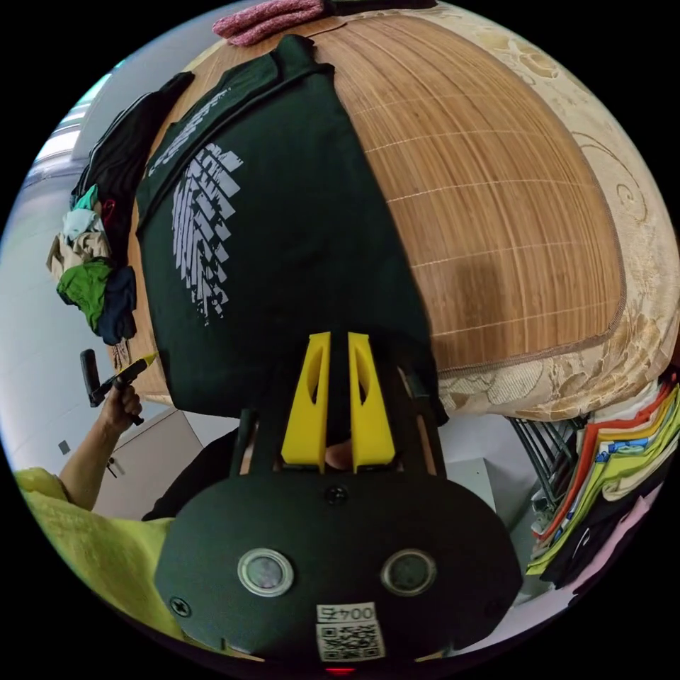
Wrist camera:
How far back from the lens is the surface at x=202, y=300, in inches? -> 10.1 inches
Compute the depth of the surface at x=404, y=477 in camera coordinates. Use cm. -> 4.8 centimetres
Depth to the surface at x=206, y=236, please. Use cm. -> 22.1 centimetres
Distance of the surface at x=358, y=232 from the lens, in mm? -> 161 millimetres
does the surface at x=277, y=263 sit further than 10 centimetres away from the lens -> Yes
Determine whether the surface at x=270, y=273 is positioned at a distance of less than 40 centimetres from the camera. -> Yes
